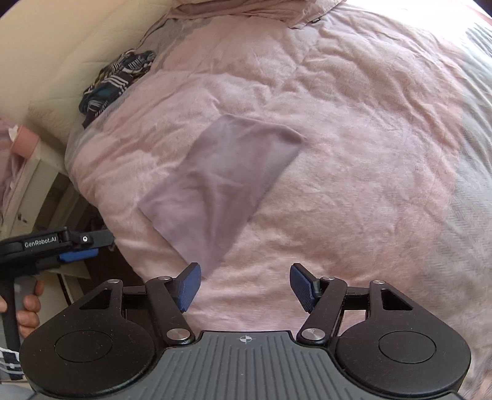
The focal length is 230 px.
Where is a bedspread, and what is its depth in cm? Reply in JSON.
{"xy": [385, 88], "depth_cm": 32.6}
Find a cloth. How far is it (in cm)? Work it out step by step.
Pixel: (202, 206)
Edge pixels: (170, 243), (276, 124)
Span in the image = sqrt((276 - 170)^2 + (243 - 124)^2) = 159 px
Physical span: about 25.5 cm
Distance = focal length * physical span / span in the image = 230 * 25.5 / 159 = 36.9 cm
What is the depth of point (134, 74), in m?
0.645
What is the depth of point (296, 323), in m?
0.258
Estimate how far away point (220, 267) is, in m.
0.307
